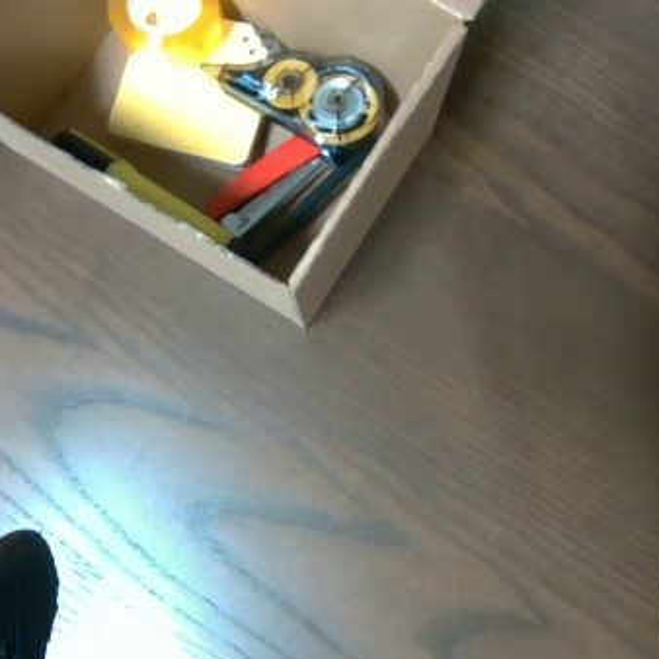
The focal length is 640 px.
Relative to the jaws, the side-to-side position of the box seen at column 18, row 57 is 6.4 in left.
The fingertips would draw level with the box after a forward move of 10.2 in.
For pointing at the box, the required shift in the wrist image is up.
